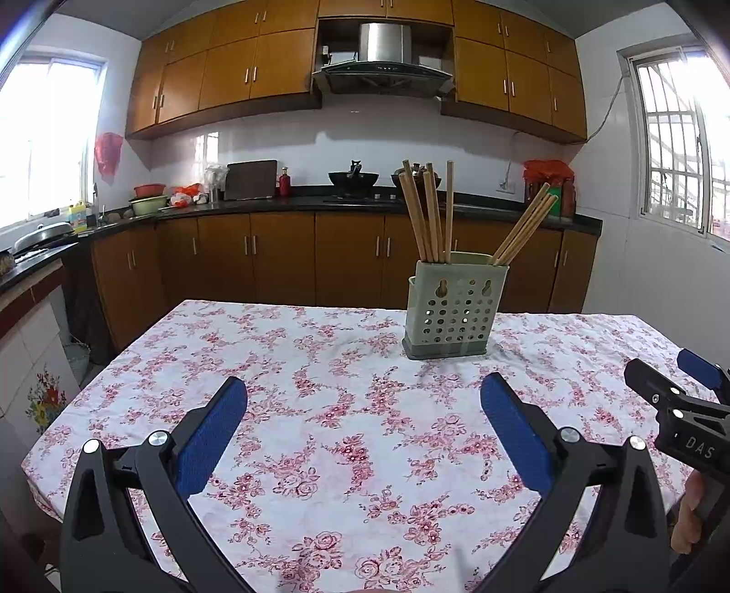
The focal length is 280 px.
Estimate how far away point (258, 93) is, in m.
1.362
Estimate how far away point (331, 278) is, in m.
1.607
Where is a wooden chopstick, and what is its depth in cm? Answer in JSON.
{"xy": [538, 196], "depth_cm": 30.6}
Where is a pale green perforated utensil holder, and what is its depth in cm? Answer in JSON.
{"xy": [452, 299], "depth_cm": 36.2}
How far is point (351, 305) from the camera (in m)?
1.668
